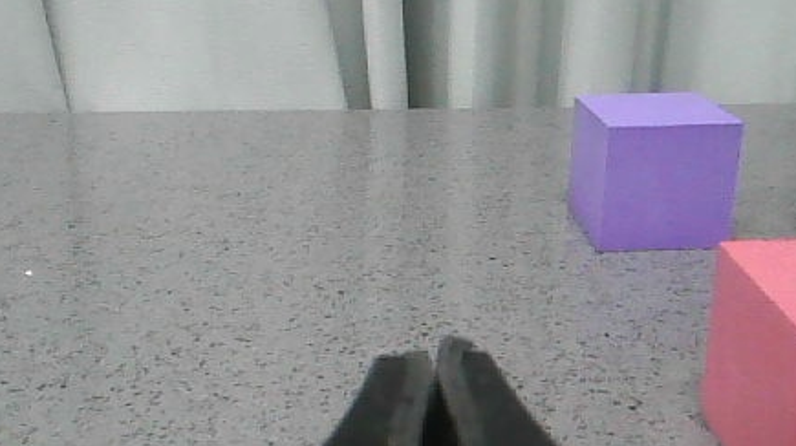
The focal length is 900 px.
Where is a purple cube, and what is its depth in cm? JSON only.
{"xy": [654, 154], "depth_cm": 39.4}
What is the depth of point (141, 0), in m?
0.630
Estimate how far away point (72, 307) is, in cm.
36.0
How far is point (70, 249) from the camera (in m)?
0.416
